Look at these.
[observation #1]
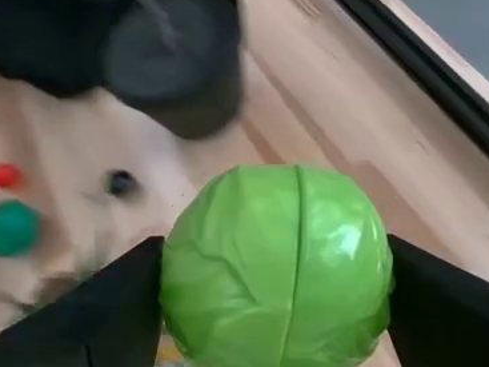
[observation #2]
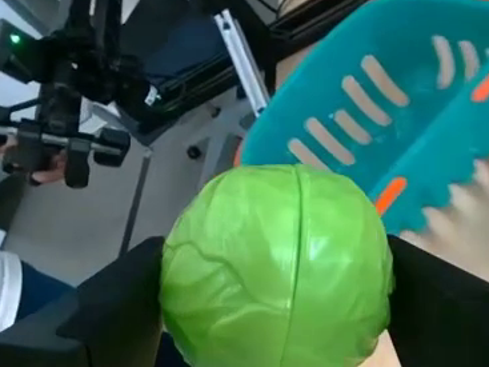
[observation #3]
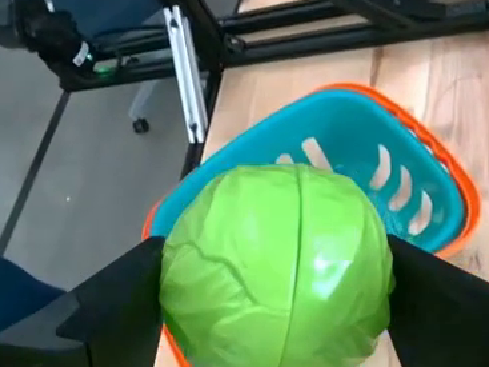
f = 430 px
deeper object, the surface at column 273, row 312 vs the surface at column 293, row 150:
surface at column 293, row 150
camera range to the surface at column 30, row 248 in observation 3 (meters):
1.900
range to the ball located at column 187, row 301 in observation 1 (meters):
0.089
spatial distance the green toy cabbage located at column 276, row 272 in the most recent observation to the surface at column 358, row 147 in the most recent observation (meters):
0.317
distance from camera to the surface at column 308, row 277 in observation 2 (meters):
0.082
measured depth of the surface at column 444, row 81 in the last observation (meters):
0.421
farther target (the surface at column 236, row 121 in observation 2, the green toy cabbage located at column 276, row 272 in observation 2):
surface at column 236, row 121 in observation 2
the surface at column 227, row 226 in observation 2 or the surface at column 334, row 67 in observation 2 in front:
surface at column 227, row 226 in observation 2
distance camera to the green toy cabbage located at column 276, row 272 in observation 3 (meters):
0.082
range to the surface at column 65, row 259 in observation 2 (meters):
2.700
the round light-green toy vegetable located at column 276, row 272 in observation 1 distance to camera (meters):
0.083
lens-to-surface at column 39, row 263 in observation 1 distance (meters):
0.374
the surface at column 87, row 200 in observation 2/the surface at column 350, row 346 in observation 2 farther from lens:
surface at column 87, row 200 in observation 2
